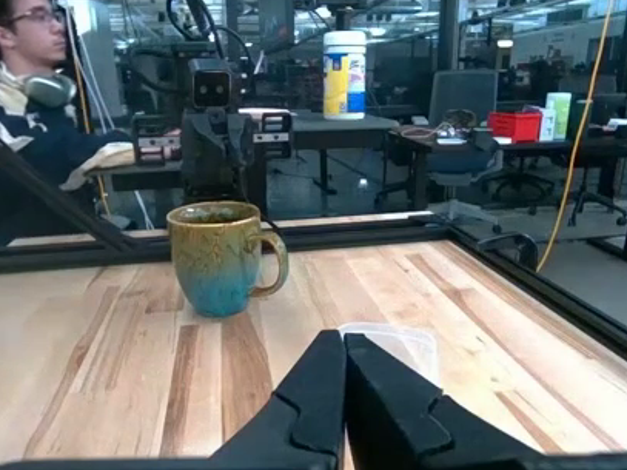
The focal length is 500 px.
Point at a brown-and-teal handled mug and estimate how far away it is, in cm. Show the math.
Position in the image: (219, 235)
Endpoints: (174, 268), (282, 242)
Span in pixels = √((282 - 174)² + (268 - 242)²) = 111 px
Physical span ≈ 11.9 cm
Depth = focal length × physical span / span in pixels = 500 × 11.9 / 111 = 53.6 cm
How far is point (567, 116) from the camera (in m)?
2.465
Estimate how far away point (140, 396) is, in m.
0.423
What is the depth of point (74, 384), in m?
0.441
